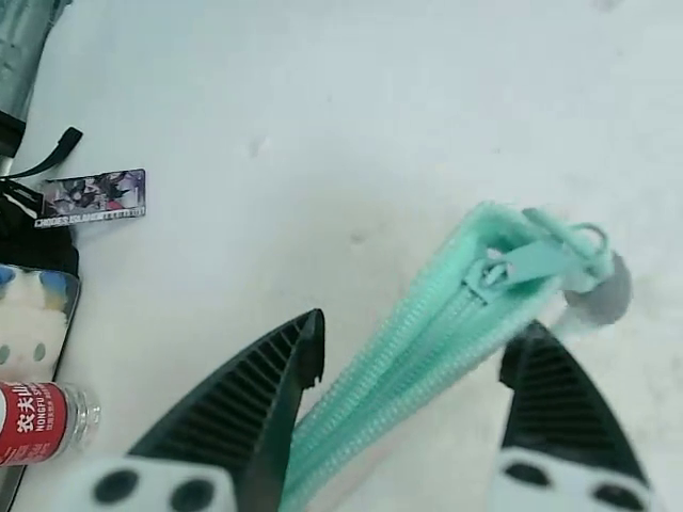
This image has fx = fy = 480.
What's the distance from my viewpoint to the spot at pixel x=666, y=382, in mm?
Approximately 264mm.
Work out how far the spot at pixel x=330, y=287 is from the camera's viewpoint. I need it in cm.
The camera is 35.6cm from the spot at pixel x=330, y=287.
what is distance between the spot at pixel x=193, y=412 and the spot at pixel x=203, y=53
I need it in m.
That's roughly 0.452m.
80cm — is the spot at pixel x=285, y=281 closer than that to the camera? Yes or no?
Yes
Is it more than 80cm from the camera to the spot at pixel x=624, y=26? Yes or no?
No
